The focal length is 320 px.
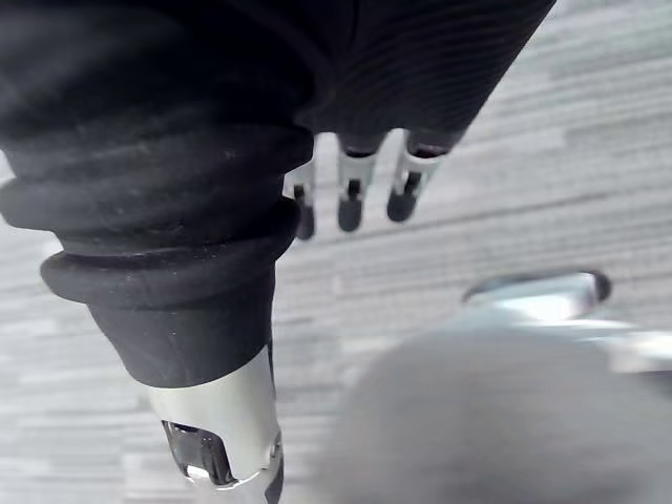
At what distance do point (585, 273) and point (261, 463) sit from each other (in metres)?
0.577

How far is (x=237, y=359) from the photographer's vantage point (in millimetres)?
69

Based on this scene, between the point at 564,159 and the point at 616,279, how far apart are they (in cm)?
20.6

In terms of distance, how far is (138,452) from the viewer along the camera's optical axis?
645 mm

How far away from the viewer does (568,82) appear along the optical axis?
0.530m

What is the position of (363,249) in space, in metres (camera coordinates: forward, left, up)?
(0.576, -0.065, 0.028)

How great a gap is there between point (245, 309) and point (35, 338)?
986 mm

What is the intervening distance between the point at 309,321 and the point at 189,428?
51.7cm

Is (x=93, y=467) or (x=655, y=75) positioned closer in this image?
(x=655, y=75)

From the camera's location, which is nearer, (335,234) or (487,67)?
(487,67)

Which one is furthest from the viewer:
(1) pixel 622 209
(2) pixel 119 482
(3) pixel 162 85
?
(2) pixel 119 482

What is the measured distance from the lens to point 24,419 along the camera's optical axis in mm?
727

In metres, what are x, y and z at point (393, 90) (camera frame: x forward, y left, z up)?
(0.086, -0.018, 0.047)

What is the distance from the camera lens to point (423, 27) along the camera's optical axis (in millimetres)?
66

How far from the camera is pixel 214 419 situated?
6.9cm

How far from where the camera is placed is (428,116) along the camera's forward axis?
0.097m

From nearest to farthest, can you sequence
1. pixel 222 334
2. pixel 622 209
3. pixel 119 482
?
pixel 222 334, pixel 622 209, pixel 119 482

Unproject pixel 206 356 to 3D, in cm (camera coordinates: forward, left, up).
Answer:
(6.4, 2.5, -1.9)

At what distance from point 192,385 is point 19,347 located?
101.9cm

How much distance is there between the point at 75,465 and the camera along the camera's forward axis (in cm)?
67.8

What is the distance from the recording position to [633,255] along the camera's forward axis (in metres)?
0.473

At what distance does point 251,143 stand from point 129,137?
0.057 ft

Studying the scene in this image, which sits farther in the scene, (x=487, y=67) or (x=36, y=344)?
(x=36, y=344)
